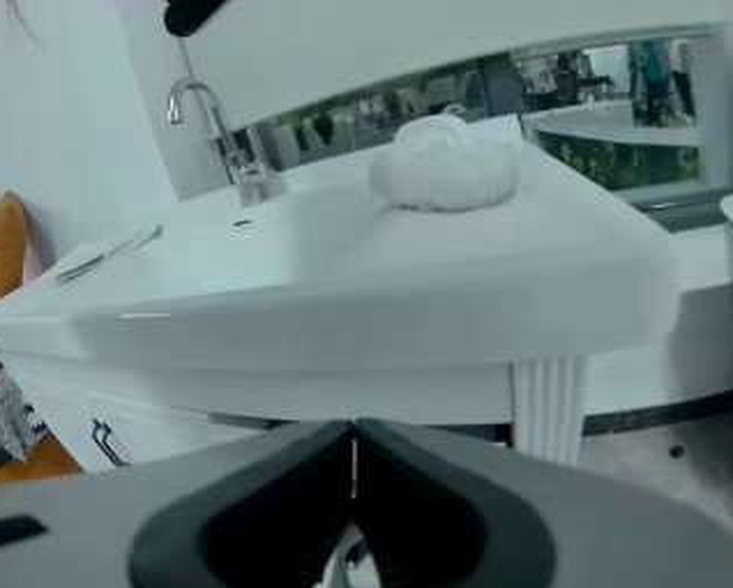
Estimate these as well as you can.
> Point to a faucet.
(250, 181)
